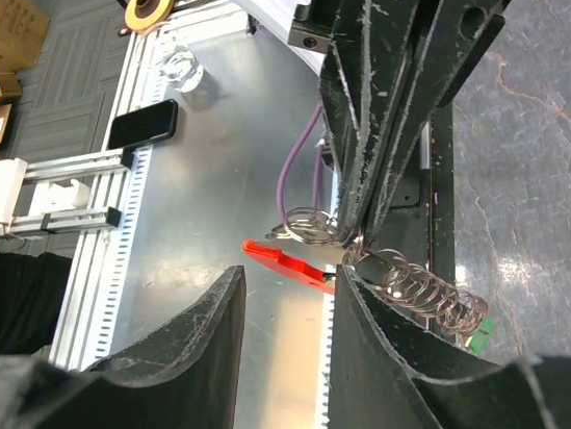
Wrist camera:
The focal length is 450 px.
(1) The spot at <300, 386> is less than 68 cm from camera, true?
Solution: Yes.
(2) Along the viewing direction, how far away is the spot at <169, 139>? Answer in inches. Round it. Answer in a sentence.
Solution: The range from the camera to the spot at <169, 139> is 31 in.
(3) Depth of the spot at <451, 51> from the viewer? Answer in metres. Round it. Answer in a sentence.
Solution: Seen from the camera, the spot at <451, 51> lies at a depth of 0.14 m.
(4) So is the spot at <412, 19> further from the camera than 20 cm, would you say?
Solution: No.
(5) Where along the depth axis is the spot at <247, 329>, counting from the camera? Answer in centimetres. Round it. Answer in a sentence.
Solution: The spot at <247, 329> has a depth from the camera of 59 cm.
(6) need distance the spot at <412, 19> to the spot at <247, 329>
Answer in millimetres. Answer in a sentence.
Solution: The direct distance between the spot at <412, 19> and the spot at <247, 329> works out to 511 mm.
